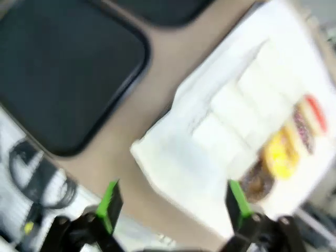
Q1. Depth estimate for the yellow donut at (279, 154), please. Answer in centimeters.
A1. 25.7

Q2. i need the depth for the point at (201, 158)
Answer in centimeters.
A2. 27.1

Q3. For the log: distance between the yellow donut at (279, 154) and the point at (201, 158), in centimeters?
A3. 12.2

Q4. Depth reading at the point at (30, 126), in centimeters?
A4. 25.7

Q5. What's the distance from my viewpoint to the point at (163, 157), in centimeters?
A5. 26.8

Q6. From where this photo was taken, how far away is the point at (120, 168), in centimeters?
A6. 28.4

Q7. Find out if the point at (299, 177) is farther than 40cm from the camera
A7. no

